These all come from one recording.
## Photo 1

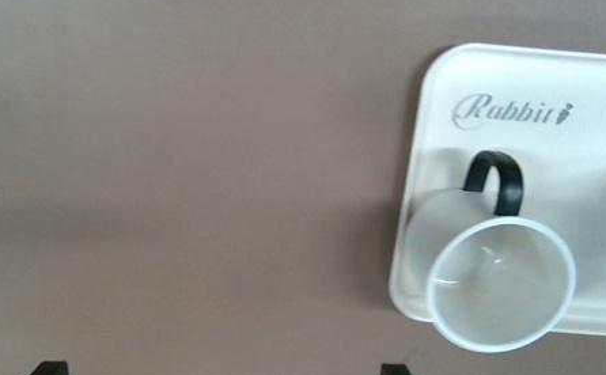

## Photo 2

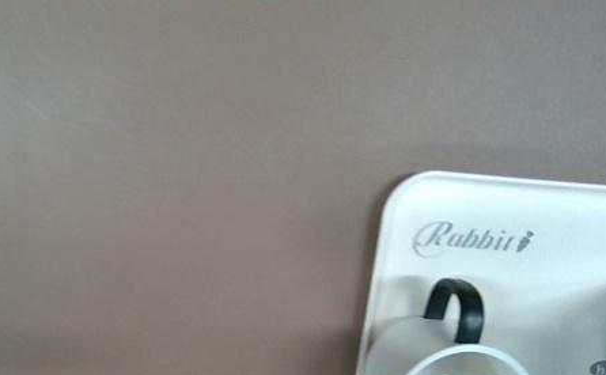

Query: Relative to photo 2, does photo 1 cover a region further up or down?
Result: down
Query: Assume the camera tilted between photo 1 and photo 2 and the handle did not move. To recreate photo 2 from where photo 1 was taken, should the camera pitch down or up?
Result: up
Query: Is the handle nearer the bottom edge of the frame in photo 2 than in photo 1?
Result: yes
